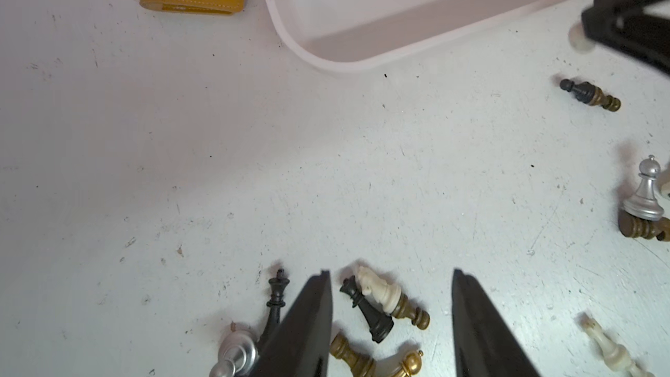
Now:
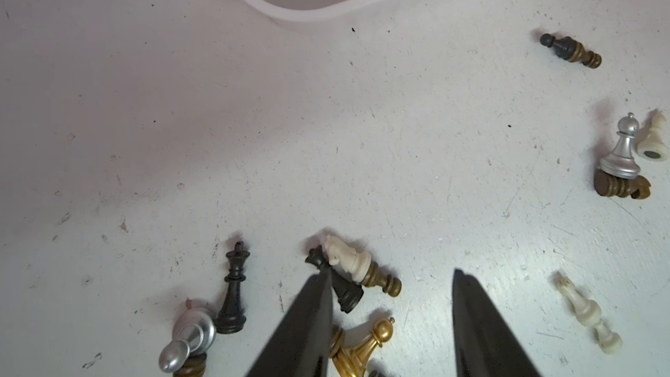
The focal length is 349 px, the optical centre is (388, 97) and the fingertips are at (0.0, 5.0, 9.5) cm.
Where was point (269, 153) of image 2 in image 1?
[308, 187]
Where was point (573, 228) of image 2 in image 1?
[598, 268]
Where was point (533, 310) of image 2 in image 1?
[560, 351]
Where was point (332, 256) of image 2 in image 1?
[364, 286]
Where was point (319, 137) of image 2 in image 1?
[354, 173]
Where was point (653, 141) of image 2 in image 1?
out of view
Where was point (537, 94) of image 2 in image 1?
[559, 135]
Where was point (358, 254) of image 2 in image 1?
[388, 285]
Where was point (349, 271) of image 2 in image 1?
[380, 302]
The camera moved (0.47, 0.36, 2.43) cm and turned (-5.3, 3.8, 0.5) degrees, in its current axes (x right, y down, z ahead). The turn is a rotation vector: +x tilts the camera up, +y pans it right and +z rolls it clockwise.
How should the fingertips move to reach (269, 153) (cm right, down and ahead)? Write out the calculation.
Match in image 1: (308, 187)
Lens distortion: small
Without the rotation = (308, 187) rotated by (5.3, -3.8, -0.5) degrees = (286, 155)
Shift in x = 286 - 269 = 17 px
Pixels from centre = 286 - 388 = -102 px
Depth = (focal length * move right - pixels from centre * move ahead) / shift = (349 * 0.47 - (-102) * 2.43) / 17 = (164.03 - (-247.86)) / 17 = 411.89 / 17 = 24.2 cm
Right of the camera: about -8.3 cm
Down from the camera: about 3.7 cm
From the fingertips = (right, down, depth) - fingertips = (-8.3, 3.7, 24.2) - (0.0, 5.0, 9.5) = (-8.3, -1.3, 14.7) cm
Would the fingertips close on that exact spot? no
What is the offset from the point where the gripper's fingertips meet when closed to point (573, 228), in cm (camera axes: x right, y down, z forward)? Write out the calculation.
Match in image 1: (598, 268)
Lens distortion: small, but non-square pixels can throw off triangulation
Estimated depth: about 25.6 cm
Right of the camera: about 13.6 cm
Down from the camera: about 9.0 cm
From the fingertips = (right, down, depth) - fingertips = (13.6, 9.0, 25.6) - (0.0, 5.0, 9.5) = (13.6, 4.0, 16.1) cm
Would the fingertips close on that exact spot? no
